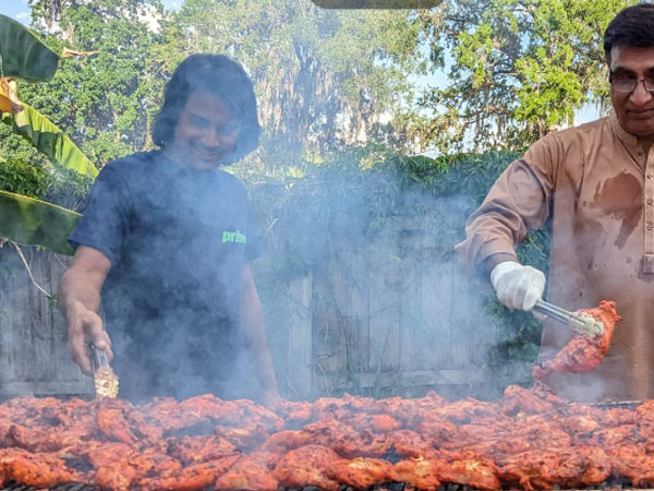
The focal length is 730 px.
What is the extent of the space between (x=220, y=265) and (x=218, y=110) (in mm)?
785

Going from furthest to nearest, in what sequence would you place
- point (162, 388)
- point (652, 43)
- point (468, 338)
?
point (468, 338)
point (162, 388)
point (652, 43)

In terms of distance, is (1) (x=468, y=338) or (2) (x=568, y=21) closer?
(1) (x=468, y=338)

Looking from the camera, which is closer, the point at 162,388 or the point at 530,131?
the point at 162,388

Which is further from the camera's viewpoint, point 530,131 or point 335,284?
point 530,131

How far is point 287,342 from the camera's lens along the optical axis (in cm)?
632

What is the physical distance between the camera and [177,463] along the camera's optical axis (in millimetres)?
2296

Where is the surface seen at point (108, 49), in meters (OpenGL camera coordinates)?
(-7.32, 6.61, -25.44)

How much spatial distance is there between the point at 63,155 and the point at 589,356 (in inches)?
206

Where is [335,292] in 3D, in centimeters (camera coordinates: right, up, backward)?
(8, -42, -647)

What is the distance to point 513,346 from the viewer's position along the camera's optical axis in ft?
20.3

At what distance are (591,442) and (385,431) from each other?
2.29 feet

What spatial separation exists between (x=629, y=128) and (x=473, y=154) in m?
3.03

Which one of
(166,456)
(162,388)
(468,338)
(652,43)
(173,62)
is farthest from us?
(173,62)

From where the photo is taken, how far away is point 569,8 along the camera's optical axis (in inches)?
959

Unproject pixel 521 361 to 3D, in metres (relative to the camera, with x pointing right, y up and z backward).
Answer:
(1.69, -1.01, -6.21)

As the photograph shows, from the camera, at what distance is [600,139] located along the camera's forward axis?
331 centimetres

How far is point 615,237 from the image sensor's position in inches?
123

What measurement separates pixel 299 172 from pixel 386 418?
4.27 meters

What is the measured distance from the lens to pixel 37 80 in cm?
515

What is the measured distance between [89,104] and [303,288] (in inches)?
853

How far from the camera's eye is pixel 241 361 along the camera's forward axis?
391 cm

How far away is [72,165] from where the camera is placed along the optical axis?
659 cm
